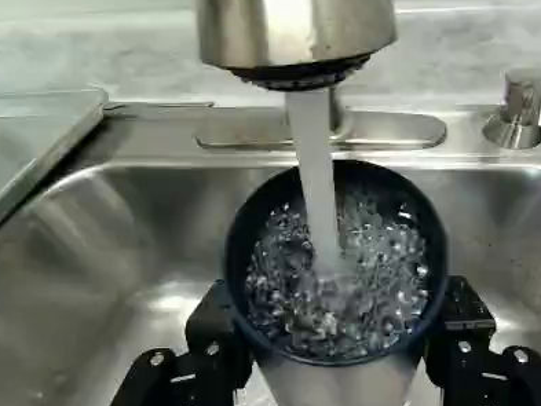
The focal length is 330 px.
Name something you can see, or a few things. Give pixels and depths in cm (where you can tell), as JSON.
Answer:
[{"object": "steady stream", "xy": [314, 163], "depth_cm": 10.3}, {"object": "dark lip", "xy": [337, 358]}]

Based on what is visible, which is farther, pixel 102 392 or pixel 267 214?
pixel 102 392

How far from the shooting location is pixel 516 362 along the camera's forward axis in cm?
10.0

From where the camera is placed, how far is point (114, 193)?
0.387 metres

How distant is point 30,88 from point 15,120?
53mm

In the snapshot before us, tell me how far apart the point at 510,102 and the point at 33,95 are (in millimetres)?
559

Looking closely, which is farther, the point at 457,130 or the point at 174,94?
the point at 174,94

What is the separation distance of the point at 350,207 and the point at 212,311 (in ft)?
0.220

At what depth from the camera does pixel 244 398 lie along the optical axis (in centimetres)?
38.2

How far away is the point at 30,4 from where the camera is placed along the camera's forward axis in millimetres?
445

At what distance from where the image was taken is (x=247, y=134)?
357 millimetres

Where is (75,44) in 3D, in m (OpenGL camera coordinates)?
(-0.226, 0.187, -0.438)

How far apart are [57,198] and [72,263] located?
6.7 centimetres

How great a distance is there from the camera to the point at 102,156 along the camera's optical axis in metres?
0.392

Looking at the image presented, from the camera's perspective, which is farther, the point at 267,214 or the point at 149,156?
the point at 149,156

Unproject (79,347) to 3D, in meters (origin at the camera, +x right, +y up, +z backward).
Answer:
(-0.200, -0.155, -0.394)

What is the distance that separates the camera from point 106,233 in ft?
1.320

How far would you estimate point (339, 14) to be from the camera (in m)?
0.072
